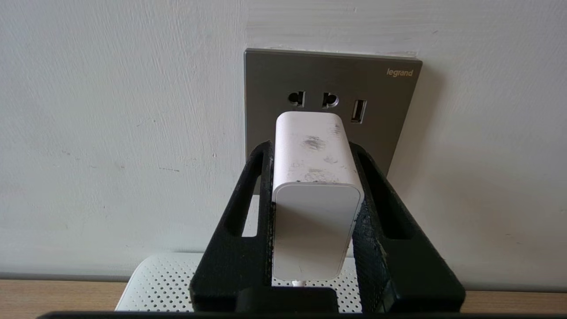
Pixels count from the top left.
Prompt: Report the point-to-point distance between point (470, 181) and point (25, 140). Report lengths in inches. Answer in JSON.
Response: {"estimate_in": 10.8}

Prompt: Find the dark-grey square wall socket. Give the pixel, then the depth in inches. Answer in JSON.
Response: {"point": [332, 79], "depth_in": 5.4}

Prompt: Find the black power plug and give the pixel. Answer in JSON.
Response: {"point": null}

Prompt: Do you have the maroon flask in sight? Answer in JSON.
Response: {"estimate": false}

